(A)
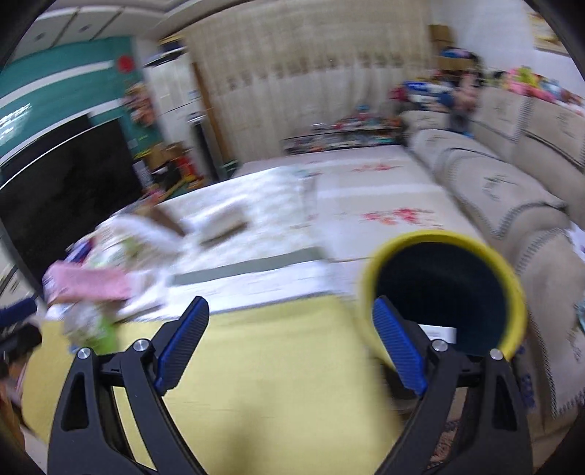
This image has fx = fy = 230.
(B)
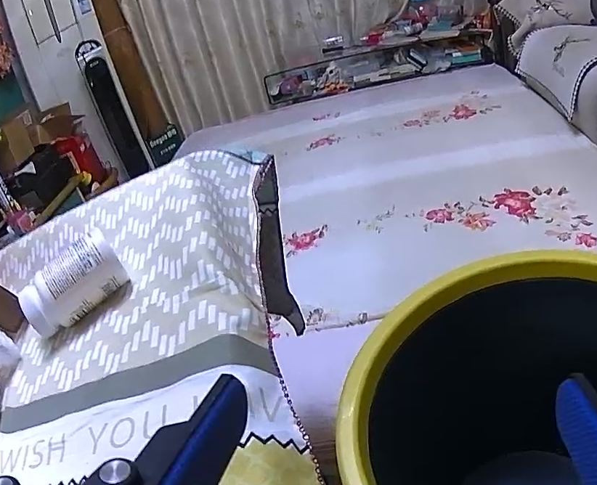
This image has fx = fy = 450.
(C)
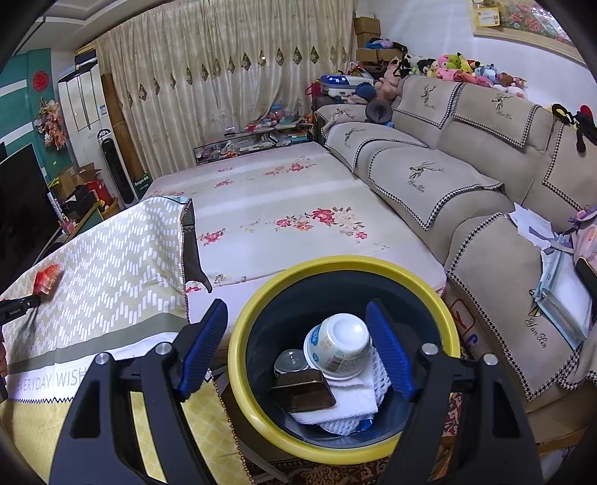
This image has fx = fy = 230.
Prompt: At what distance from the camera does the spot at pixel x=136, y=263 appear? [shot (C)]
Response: 0.238 m.

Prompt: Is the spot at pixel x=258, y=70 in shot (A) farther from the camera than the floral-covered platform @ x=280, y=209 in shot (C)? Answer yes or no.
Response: Yes.

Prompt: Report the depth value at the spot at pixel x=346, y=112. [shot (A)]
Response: 2.371 m.

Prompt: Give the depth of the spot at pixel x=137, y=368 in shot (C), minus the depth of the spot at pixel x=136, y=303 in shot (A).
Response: -0.165 m.

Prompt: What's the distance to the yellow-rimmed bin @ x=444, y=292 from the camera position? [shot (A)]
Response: 0.317 m.

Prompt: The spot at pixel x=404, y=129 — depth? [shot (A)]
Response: 1.824 m.

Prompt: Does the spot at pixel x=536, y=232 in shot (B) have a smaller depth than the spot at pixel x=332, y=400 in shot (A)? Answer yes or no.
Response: No.

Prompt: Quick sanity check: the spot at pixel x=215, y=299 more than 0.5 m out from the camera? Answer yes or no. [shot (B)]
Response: No.

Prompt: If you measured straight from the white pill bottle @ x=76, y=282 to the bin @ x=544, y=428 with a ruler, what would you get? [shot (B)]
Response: 0.412 m.

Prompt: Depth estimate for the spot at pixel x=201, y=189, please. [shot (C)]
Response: 1.661 m.

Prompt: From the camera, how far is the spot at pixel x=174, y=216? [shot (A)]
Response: 0.414 m.

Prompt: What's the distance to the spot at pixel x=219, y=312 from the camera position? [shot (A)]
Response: 0.214 m.

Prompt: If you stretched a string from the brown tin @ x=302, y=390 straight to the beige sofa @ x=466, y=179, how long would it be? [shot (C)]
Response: 1.053 m.

